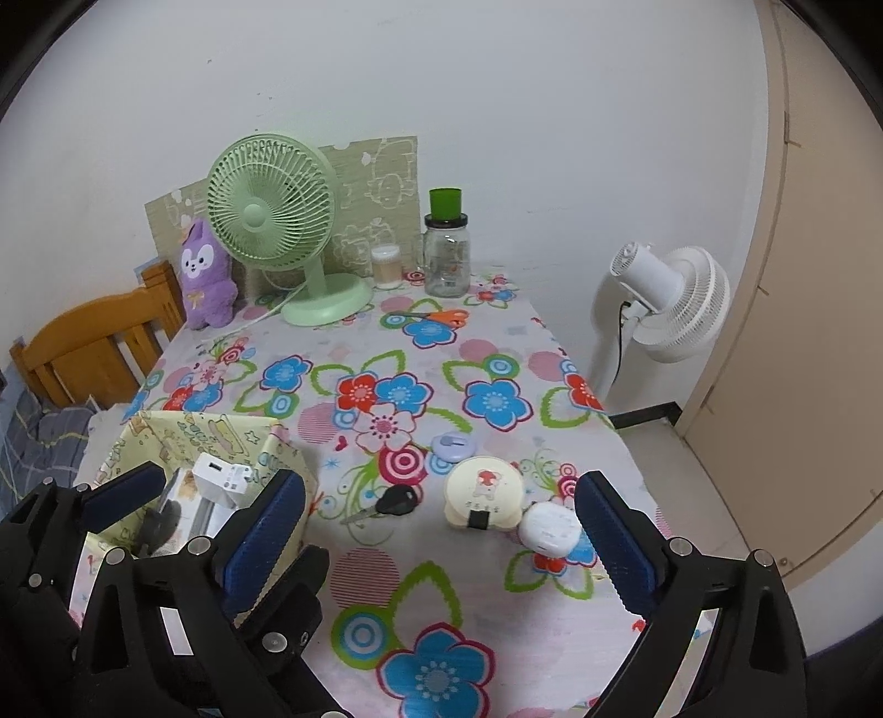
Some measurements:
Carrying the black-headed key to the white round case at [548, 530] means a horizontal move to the right in the frame.
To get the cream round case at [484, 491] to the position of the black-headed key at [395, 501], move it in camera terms 8.2 cm to the left, 1.0 cm down and 0.2 cm back.
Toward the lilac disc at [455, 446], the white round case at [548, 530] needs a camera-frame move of 7.5 cm to the left, 5.8 cm up and 8.5 cm forward.
